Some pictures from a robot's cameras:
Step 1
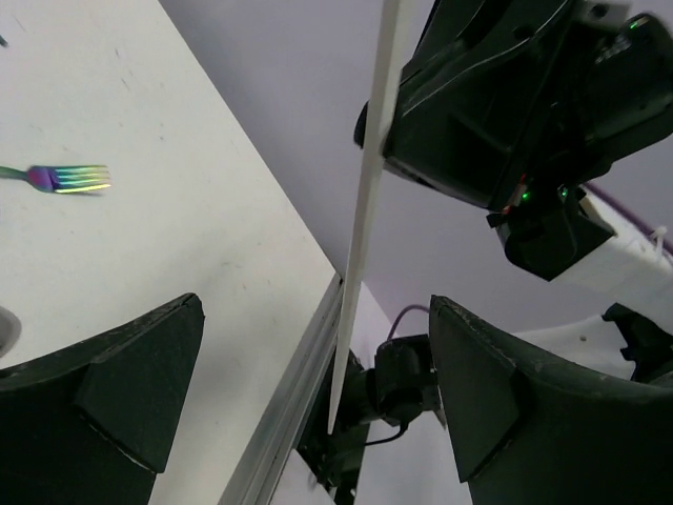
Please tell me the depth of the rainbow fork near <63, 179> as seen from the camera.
34.0 cm
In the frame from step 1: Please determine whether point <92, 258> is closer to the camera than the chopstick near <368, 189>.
no
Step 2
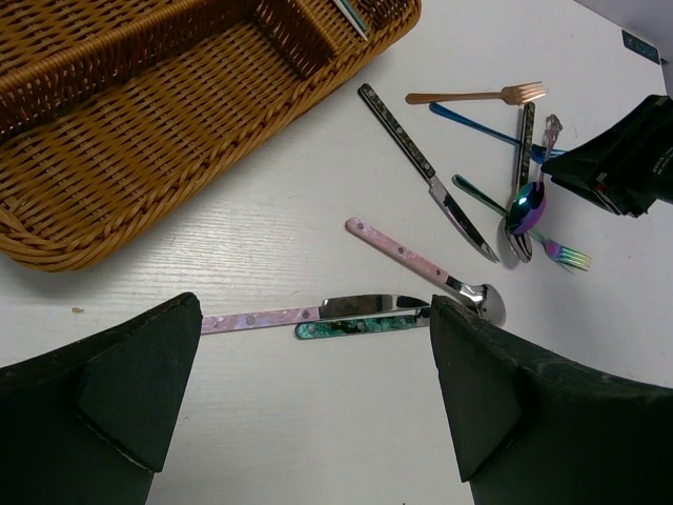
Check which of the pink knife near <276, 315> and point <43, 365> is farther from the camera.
the pink knife near <276, 315>
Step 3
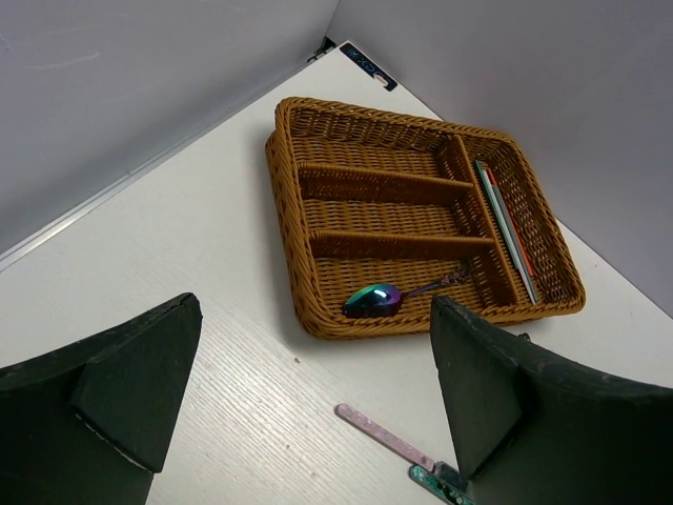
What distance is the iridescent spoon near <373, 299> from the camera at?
44.8 cm
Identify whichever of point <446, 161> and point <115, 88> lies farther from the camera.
point <446, 161>
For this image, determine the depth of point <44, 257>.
36.9 cm
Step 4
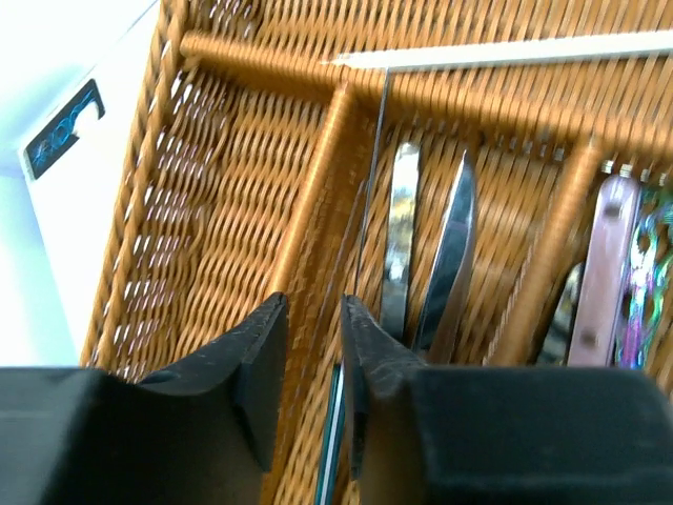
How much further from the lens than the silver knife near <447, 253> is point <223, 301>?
6.4 cm
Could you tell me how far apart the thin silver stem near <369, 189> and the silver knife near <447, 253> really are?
4.6 cm
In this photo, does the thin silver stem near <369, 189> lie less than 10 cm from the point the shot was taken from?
no
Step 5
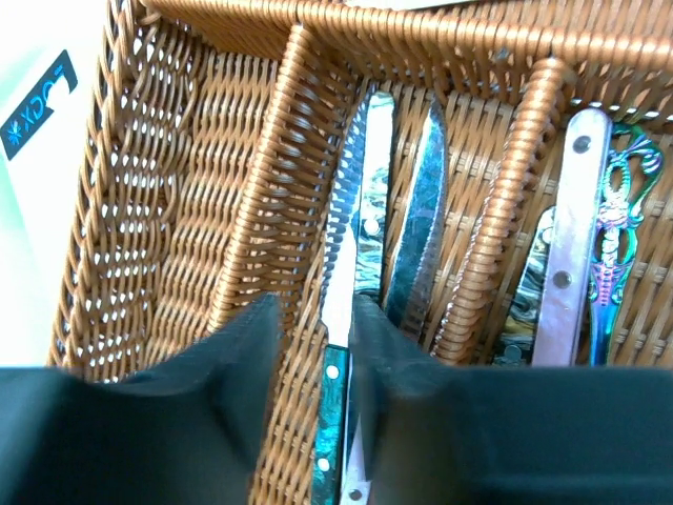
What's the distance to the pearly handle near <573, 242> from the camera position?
13.9 cm
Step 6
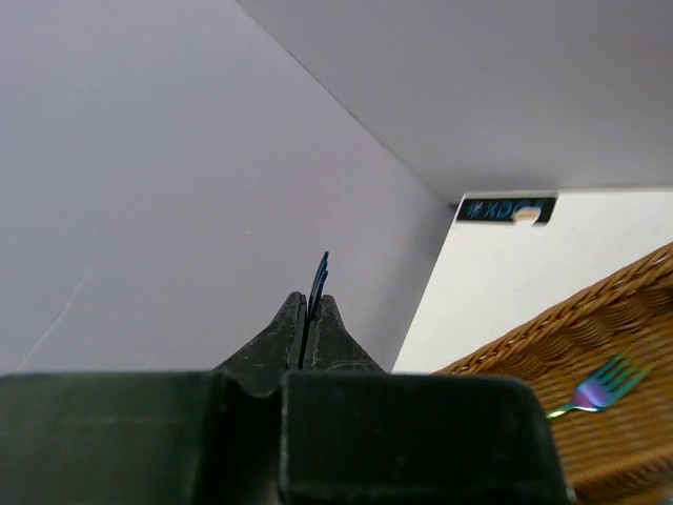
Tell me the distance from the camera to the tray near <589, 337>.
30.1 cm
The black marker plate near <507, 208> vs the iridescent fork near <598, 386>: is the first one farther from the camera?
yes
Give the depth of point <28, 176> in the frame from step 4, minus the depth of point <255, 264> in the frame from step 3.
-9.5 cm
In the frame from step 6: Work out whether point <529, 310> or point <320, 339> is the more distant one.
point <529, 310>
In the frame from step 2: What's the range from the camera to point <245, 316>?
31.9 cm
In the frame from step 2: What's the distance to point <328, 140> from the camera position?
38.4 cm
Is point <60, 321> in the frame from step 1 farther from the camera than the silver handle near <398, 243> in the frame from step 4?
yes
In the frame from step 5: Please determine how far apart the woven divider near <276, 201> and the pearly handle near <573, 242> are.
11.0 cm
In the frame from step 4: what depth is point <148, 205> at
21.0 cm
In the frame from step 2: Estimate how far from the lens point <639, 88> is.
67.0 cm
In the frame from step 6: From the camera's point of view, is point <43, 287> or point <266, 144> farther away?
point <266, 144>
